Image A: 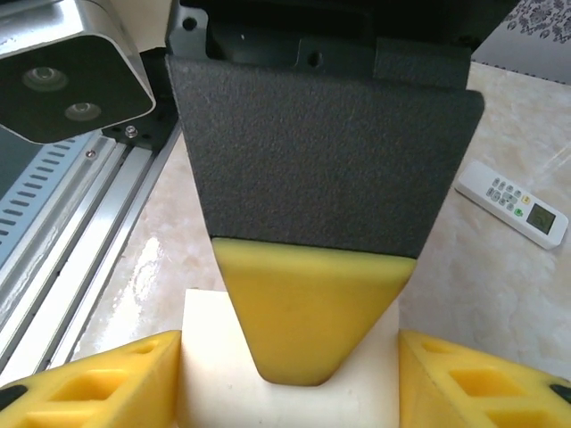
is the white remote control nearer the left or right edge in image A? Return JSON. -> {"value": "right"}
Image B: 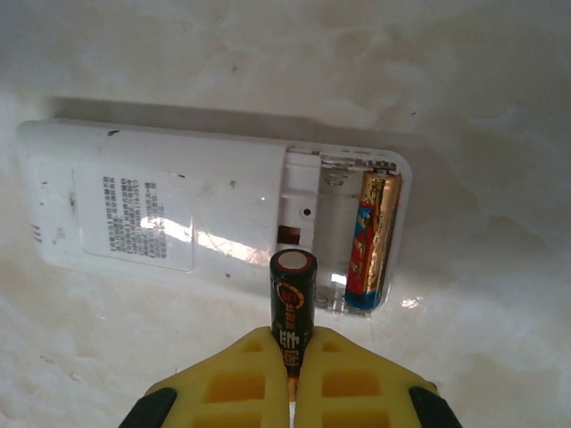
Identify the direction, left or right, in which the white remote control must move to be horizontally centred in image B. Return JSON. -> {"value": "right"}
